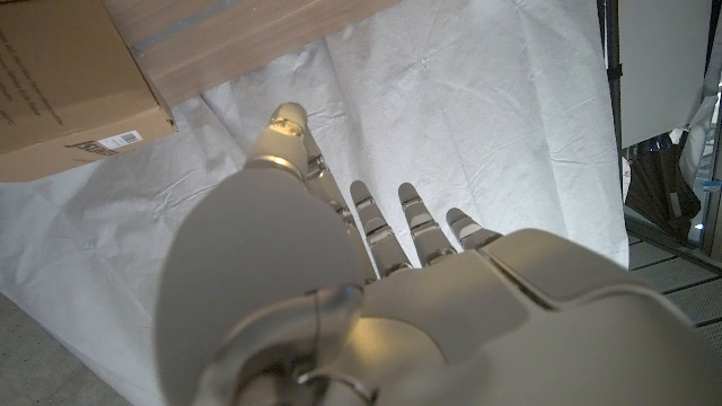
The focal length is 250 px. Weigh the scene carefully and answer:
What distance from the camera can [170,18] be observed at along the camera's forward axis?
10.00 inches

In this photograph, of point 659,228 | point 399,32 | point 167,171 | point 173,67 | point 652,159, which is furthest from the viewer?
point 659,228

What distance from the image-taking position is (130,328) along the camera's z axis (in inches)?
28.62

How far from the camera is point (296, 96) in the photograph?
55.9 centimetres

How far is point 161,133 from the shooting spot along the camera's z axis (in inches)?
11.11

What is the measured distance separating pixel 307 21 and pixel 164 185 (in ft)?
1.671

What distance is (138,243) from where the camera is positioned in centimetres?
66.3

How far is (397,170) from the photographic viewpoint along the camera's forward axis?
1.945 ft

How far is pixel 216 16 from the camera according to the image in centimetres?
28.2

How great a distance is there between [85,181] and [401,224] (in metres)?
0.773

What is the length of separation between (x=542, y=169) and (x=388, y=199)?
1.273 feet

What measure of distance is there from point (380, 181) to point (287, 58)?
1.034ft

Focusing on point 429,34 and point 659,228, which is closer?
point 429,34

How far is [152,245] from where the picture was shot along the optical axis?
0.668 metres

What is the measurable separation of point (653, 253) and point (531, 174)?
2492 millimetres

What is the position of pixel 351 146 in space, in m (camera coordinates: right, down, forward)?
(-0.025, -0.150, 0.583)

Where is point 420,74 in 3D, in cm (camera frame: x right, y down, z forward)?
(12.7, -28.3, 54.5)

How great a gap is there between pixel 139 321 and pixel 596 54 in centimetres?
131.8

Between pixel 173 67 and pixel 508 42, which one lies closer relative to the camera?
pixel 173 67

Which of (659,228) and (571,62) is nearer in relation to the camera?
(571,62)

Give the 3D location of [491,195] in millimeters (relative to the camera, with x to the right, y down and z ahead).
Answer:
(327, -47, 633)

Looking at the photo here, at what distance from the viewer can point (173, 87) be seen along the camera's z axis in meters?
0.421

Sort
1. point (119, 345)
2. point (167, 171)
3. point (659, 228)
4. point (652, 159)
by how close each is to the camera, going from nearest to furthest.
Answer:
point (167, 171)
point (119, 345)
point (652, 159)
point (659, 228)
